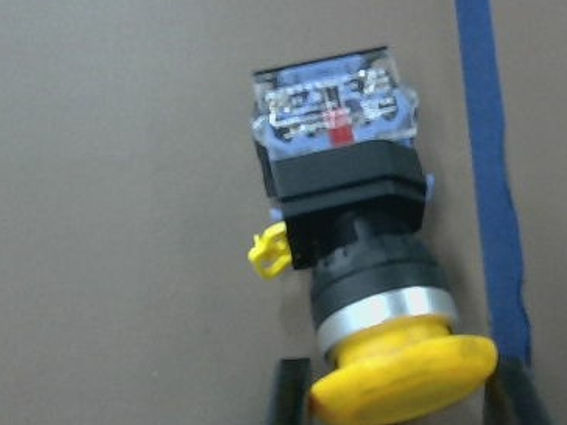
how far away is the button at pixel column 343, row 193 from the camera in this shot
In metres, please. 0.148
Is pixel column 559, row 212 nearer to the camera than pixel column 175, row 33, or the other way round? pixel column 559, row 212
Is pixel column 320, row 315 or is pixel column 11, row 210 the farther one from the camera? pixel column 11, row 210
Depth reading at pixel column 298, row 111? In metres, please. 0.160
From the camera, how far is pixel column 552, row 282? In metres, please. 0.169
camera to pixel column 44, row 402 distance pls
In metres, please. 0.168
